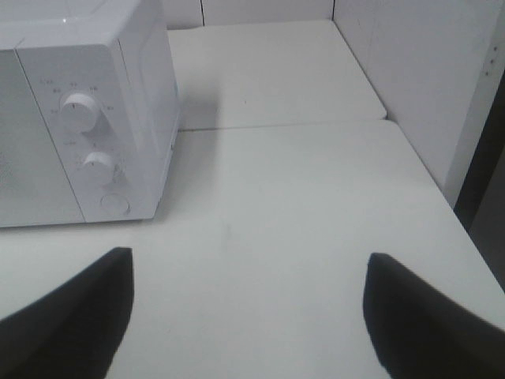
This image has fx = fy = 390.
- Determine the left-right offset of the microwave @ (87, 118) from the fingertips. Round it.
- Roughly 17 cm to the left.
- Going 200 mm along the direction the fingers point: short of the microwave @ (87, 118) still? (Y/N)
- Y
